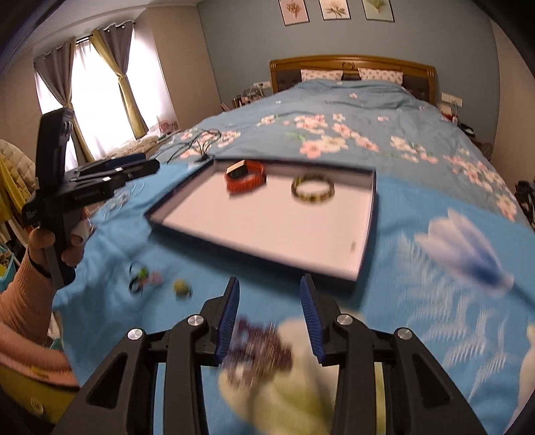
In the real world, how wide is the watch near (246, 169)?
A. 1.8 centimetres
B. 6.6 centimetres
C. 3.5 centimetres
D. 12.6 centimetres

B

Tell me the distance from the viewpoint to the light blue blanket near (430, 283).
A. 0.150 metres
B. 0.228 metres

A

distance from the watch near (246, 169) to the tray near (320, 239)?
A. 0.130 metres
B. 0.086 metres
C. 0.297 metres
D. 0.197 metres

D

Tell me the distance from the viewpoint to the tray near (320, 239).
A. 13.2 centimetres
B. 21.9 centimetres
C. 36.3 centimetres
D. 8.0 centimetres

B

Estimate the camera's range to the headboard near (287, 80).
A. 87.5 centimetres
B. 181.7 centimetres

B

